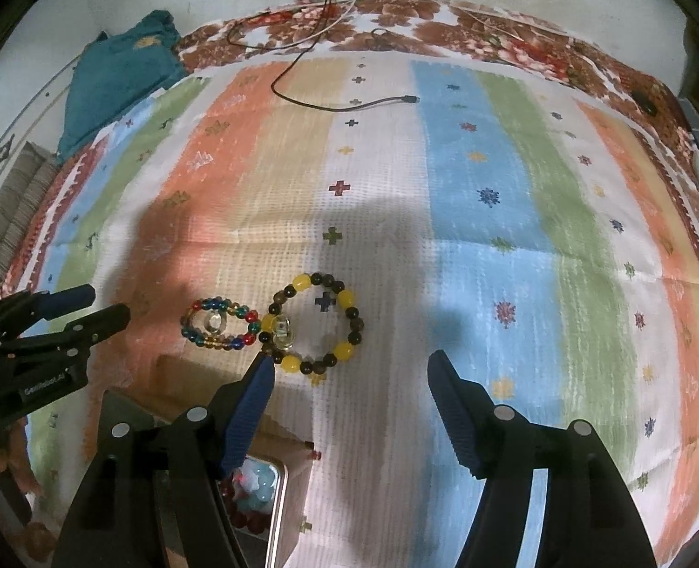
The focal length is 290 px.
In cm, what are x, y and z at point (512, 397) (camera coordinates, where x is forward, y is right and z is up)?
(17.2, 11.8, -8.2)

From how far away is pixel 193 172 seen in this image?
290mm

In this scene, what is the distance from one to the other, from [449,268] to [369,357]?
9.0 centimetres

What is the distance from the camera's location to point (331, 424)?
0.177 meters

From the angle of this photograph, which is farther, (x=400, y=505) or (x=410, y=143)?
(x=410, y=143)

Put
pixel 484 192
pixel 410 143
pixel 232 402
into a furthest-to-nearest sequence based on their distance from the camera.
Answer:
1. pixel 410 143
2. pixel 484 192
3. pixel 232 402

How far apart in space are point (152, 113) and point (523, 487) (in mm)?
665

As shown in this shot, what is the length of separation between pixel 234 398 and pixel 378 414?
120 mm

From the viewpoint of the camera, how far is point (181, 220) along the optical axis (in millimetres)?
259

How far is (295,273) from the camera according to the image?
22.5cm

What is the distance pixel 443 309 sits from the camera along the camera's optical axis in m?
0.201

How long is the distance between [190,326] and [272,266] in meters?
0.088

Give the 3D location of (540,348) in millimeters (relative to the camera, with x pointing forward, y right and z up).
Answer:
(183, 148, -50)

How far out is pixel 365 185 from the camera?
0.254 m

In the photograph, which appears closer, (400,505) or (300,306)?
(400,505)

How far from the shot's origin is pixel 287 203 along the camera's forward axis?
0.255 metres

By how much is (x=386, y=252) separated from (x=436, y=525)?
210mm

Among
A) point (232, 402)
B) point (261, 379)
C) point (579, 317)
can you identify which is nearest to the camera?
point (232, 402)

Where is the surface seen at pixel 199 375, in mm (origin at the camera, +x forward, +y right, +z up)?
(197, -120, -72)

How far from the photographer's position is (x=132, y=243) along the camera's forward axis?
0.253 meters

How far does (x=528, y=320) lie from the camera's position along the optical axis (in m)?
0.192

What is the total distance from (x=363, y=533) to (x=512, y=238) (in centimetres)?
26.1

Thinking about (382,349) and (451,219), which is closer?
(382,349)
